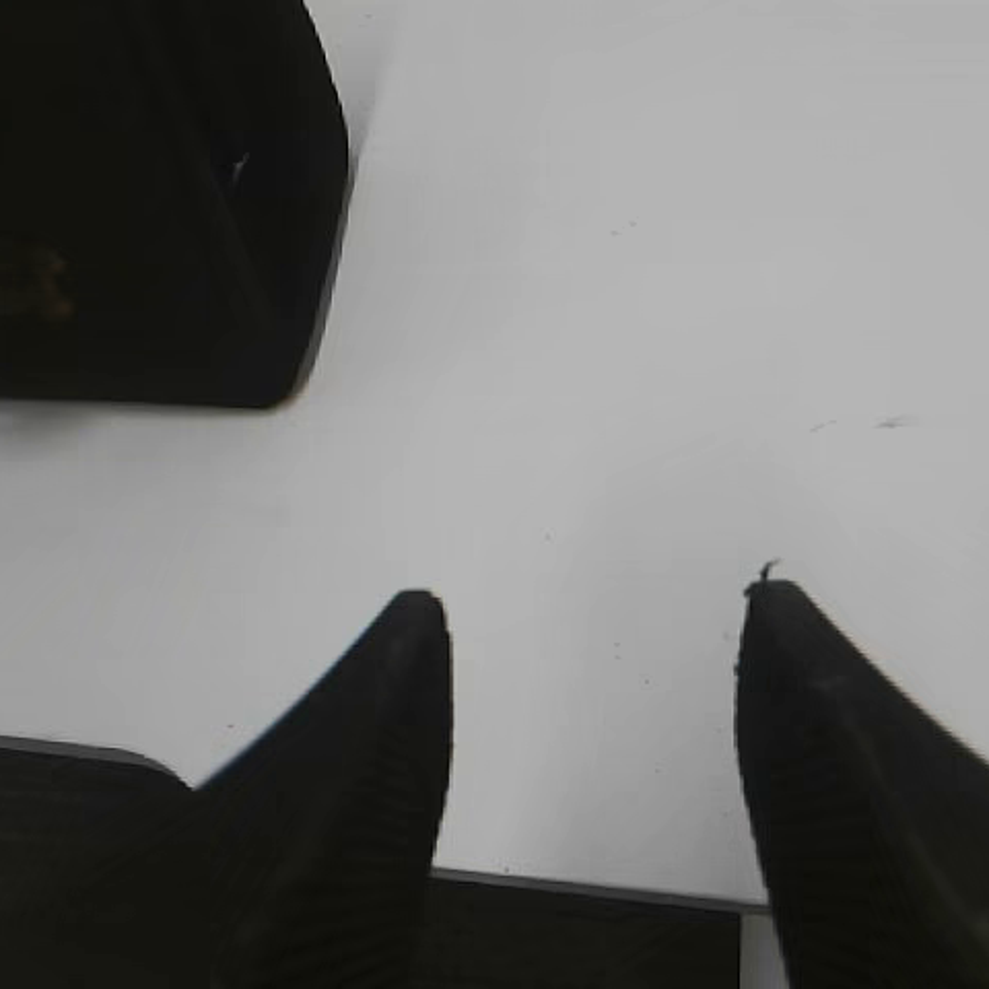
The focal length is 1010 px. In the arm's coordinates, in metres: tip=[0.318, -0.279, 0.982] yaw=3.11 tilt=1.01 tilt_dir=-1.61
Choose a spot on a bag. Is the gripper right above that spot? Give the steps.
Bag: at (145, 207)
Where the gripper would land: (579, 943)
Gap right in the image ≈ -0.140 m
Gap up in the image ≈ 0.204 m
Image right, in the arm's axes = (cos(yaw), sin(yaw)) = (cos(3.11), sin(3.11)) = (-1.000, 0.032)
Image up, in the arm's axes = (-sin(yaw), cos(yaw)) = (-0.032, -1.000)
Move = gap right × image right + gap up × image up = -0.140 × (-1.000, 0.032) + 0.204 × (-0.032, -1.000) = (0.133, -0.208) m
Goal = tip + move = (0.318, -0.279) + (0.133, -0.208) = (0.451, -0.487) m
Distance to move = √(0.133² + (-0.208)²) = 0.247 m
Lined up (within 0.02 m)? 0.247 ≥ 0.02, so no
